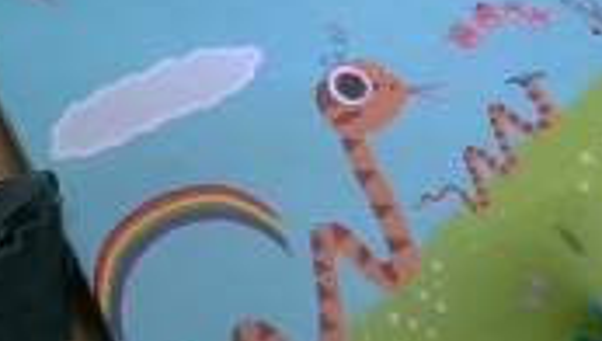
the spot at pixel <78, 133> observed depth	9.4cm
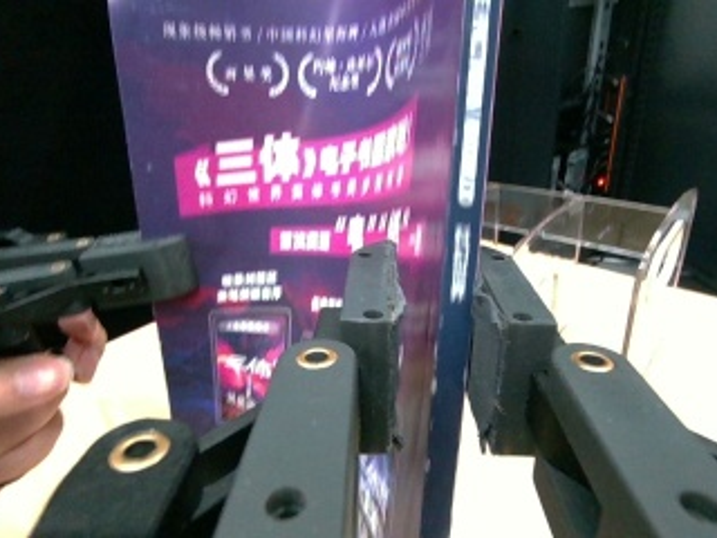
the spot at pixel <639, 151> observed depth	176.9cm
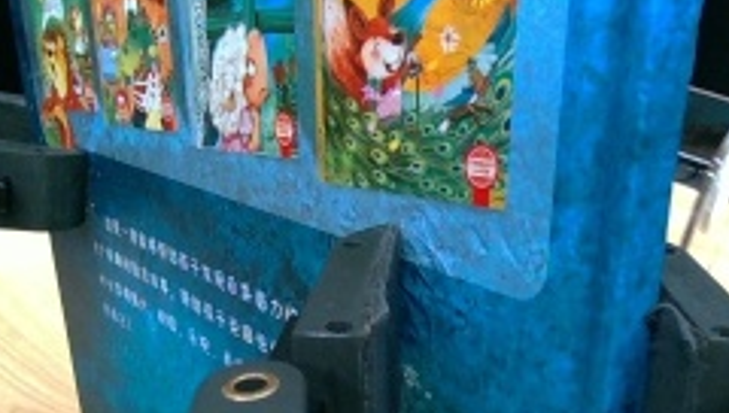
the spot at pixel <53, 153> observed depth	19.4cm
